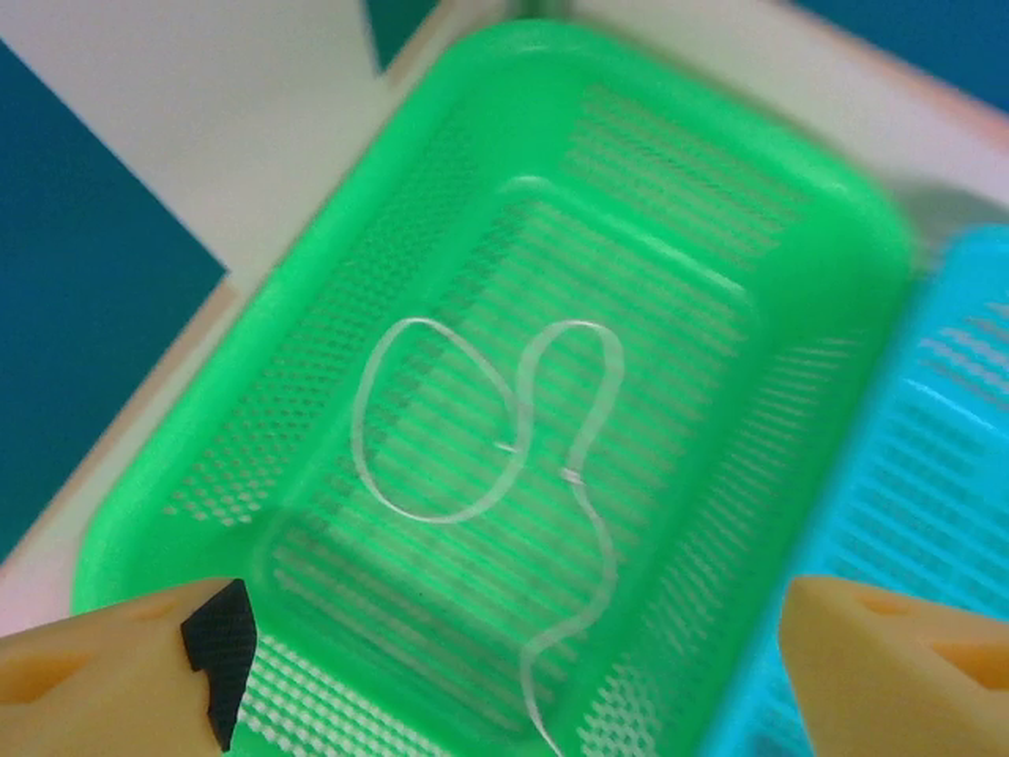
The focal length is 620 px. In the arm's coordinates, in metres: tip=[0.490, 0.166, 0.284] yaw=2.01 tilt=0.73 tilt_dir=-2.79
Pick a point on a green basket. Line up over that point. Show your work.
Green basket: at (475, 128)
Spot straight below the gripper: (481, 569)
Offset right in the image: about -0.004 m
Offset up in the image: about 0.229 m
Image right, in the arm's axes = (cos(yaw), sin(yaw)) = (cos(2.01), sin(2.01)) = (-0.425, 0.905)
Image up, in the arm's axes = (-sin(yaw), cos(yaw)) = (-0.905, -0.425)
Move = offset right * image right + offset up * image up = -0.004 * (-0.425, 0.905) + 0.229 * (-0.905, -0.425) = (-0.206, -0.101) m
New position = tip + move = (0.490, 0.166) + (-0.206, -0.101) = (0.284, 0.065) m
Distance to move = sqrt((-0.206)^2 + (-0.101)^2) = 0.229 m
Lined up before moving (within 0.02 m)? 0.229 >= 0.02, so no
